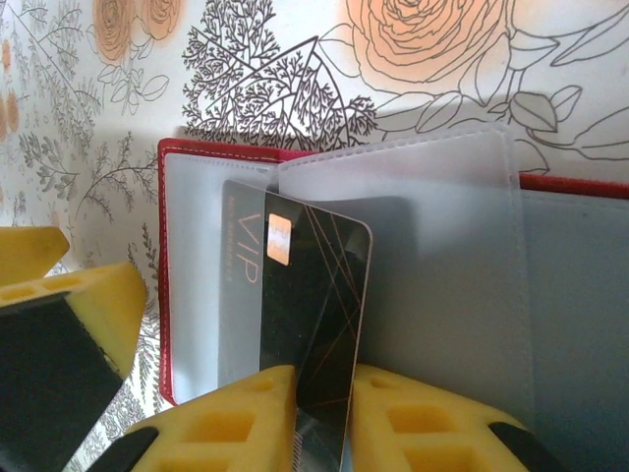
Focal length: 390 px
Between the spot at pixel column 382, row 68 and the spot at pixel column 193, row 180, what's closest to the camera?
spot at pixel column 382, row 68
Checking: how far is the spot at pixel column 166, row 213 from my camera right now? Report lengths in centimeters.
14.6
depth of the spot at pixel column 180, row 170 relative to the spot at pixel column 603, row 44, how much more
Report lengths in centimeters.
7.6
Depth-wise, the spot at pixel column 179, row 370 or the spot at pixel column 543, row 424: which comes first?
spot at pixel column 543, row 424
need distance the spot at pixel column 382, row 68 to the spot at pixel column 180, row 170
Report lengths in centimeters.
8.2
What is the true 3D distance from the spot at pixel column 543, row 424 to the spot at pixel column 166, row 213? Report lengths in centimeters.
13.2
